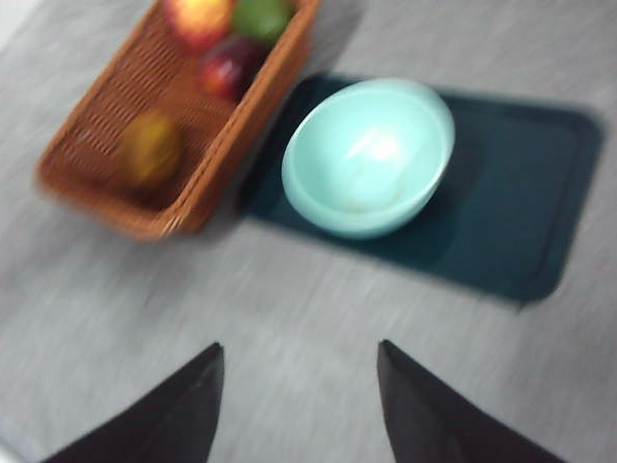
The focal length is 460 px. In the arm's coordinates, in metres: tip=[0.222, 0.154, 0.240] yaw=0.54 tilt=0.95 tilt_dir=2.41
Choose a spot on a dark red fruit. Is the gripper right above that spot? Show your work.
Dark red fruit: pixel (227, 67)
Spot straight below the gripper: (421, 451)
Gap right in the image ≈ -0.123 m
Gap up in the image ≈ 0.313 m
Image right, in the arm's axes = (cos(yaw), sin(yaw)) = (cos(0.54), sin(0.54)) = (0.858, 0.514)
Image up, in the arm's axes = (-sin(yaw), cos(yaw)) = (-0.514, 0.858)
Move = gap right · image right + gap up · image up = -0.123 · (0.858, 0.514) + 0.313 · (-0.514, 0.858) = (-0.266, 0.205) m
New position = tip + move = (0.222, 0.154) + (-0.266, 0.205) = (-0.044, 0.359) m
Length of the move = √((-0.266)² + 0.205²) = 0.336 m
Lined up (within 0.02 m)? 0.336 ≥ 0.02, so no
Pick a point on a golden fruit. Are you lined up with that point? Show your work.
Golden fruit: pixel (152, 147)
Spot straight below the gripper: (421, 451)
Gap right in the image ≈ -0.206 m
Gap up in the image ≈ 0.259 m
Image right, in the arm's axes = (cos(yaw), sin(yaw)) = (cos(0.54), sin(0.54)) = (0.858, 0.514)
Image up, in the arm's axes = (-sin(yaw), cos(yaw)) = (-0.514, 0.858)
Move = gap right · image right + gap up · image up = -0.206 · (0.858, 0.514) + 0.259 · (-0.514, 0.858) = (-0.310, 0.116) m
New position = tip + move = (0.222, 0.154) + (-0.310, 0.116) = (-0.088, 0.270) m
Length of the move = √((-0.310)² + 0.116²) = 0.331 m
Lined up (within 0.02 m)? 0.331 ≥ 0.02, so no
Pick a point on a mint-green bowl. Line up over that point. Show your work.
Mint-green bowl: pixel (368, 156)
Spot straight below the gripper: (421, 451)
Gap right in the image ≈ -0.013 m
Gap up in the image ≈ 0.226 m
Image right, in the arm's axes = (cos(yaw), sin(yaw)) = (cos(0.54), sin(0.54)) = (0.858, 0.514)
Image up, in the arm's axes = (-sin(yaw), cos(yaw)) = (-0.514, 0.858)
Move = gap right · image right + gap up · image up = -0.013 · (0.858, 0.514) + 0.226 · (-0.514, 0.858) = (-0.127, 0.187) m
New position = tip + move = (0.222, 0.154) + (-0.127, 0.187) = (0.095, 0.341) m
Length of the move = √((-0.127)² + 0.187²) = 0.226 m
Lined up to begin with (within 0.02 m)? 0.226 ≥ 0.02, so no
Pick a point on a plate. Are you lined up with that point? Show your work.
Plate: pixel (516, 196)
Spot straight below the gripper: (421, 451)
Gap right in the image ≈ 0.091 m
Gap up in the image ≈ 0.172 m
Image right, in the arm's axes = (cos(yaw), sin(yaw)) = (cos(0.54), sin(0.54)) = (0.858, 0.514)
Image up, in the arm's axes = (-sin(yaw), cos(yaw)) = (-0.514, 0.858)
Move = gap right · image right + gap up · image up = 0.091 · (0.858, 0.514) + 0.172 · (-0.514, 0.858) = (-0.010, 0.194) m
New position = tip + move = (0.222, 0.154) + (-0.010, 0.194) = (0.212, 0.348) m
Length of the move = √((-0.010)² + 0.194²) = 0.194 m
Lined up (within 0.02 m)? 0.194 ≥ 0.02, so no
